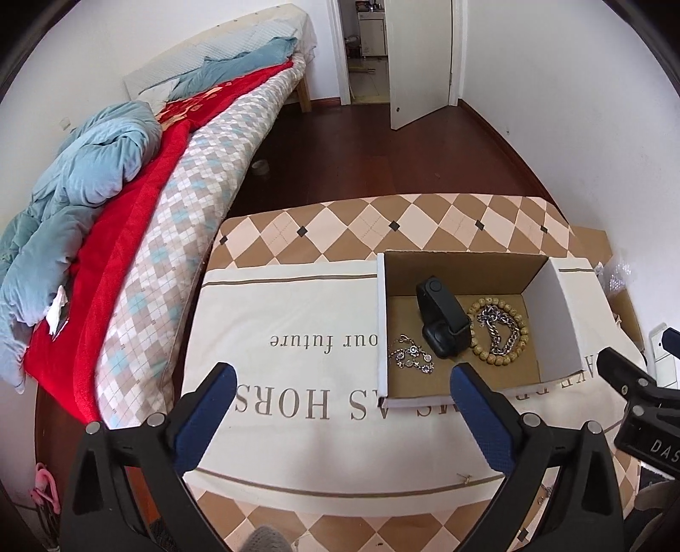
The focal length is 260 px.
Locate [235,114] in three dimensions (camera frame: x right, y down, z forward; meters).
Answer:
(-0.332, -0.541, 0.627)

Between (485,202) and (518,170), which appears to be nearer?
(485,202)

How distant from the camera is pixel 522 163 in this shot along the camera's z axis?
1.03 metres

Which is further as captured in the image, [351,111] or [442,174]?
[351,111]

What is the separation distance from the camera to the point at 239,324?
0.28 m

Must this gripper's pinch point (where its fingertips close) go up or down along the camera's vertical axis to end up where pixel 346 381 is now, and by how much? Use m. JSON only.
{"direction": "down", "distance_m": 0.054}

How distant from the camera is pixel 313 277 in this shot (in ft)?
0.98

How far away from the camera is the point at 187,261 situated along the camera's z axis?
0.37 metres

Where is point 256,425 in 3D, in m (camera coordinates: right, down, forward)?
(-0.083, 0.133, 0.218)

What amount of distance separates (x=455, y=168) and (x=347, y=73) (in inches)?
46.81

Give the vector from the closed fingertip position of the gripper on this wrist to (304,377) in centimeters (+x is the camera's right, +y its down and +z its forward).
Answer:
(-3.6, 5.2, 11.0)

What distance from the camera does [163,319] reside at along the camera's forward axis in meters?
0.31

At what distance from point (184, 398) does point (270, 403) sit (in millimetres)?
170

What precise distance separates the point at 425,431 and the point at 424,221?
257 mm

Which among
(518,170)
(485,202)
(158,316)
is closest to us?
(158,316)

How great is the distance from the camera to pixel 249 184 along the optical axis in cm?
120.6

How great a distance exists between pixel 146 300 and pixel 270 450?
274mm

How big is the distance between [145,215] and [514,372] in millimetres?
599

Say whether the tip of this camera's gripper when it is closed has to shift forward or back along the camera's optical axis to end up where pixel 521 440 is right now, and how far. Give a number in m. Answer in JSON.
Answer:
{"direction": "back", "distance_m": 0.075}

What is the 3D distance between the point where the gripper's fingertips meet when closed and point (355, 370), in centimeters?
11.9

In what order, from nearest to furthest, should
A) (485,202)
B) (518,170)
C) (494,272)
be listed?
(494,272)
(485,202)
(518,170)

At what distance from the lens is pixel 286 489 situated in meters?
0.18

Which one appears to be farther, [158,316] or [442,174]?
[442,174]

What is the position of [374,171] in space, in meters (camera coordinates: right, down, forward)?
(0.151, -0.550, 1.141)

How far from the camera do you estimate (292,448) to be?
0.20 meters

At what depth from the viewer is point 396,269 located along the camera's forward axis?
0.24 meters

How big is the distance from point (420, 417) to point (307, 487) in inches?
4.81
